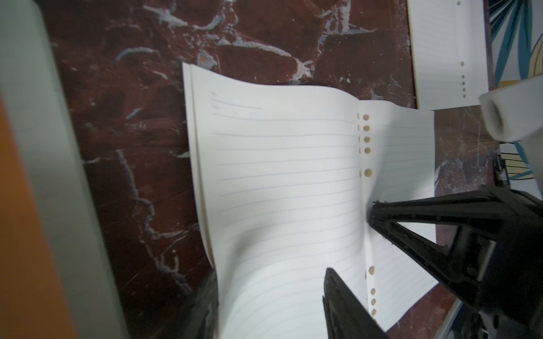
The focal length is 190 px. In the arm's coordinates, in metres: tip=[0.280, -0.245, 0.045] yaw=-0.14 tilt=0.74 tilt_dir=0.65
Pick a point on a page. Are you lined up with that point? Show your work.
Page: at (398, 143)
Where the gripper would land if lowered straight down: (248, 257)
Offset right in the picture: about 0.177 m
Offset up in the picture: about 0.079 m
Picture right, in the arm's axes = (cos(yaw), sin(yaw)) = (cos(-0.14), sin(-0.14)) = (0.990, -0.140)
Picture up, in the arm's axes = (-sin(yaw), cos(yaw)) = (0.140, 0.990)
Move = offset right * picture right + offset up * picture up = 0.177 * (0.990, -0.140) + 0.079 * (0.140, 0.990) = (0.186, 0.053) m
Goal = tip + move = (0.280, -0.245) + (0.186, 0.053) = (0.466, -0.192) m
Length of the move = sqrt(0.186^2 + 0.053^2) = 0.193 m
Lined up (within 0.02 m)? 0.193 >= 0.02, so no
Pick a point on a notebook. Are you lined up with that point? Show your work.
Notebook: at (298, 153)
Where the gripper would land if lowered straight down: (248, 257)
Offset right in the picture: about 0.037 m
Offset up in the picture: about 0.062 m
Picture right, in the arm's axes = (cos(yaw), sin(yaw)) = (cos(-0.14), sin(-0.14)) = (0.990, -0.140)
Picture up, in the arm's axes = (-sin(yaw), cos(yaw)) = (0.140, 0.990)
Move = offset right * picture right + offset up * picture up = 0.037 * (0.990, -0.140) + 0.062 * (0.140, 0.990) = (0.045, 0.056) m
Goal = tip + move = (0.280, -0.245) + (0.045, 0.056) = (0.325, -0.189) m
Length of the move = sqrt(0.045^2 + 0.056^2) = 0.072 m
Lined up (within 0.02 m)? 0.072 >= 0.02, so no
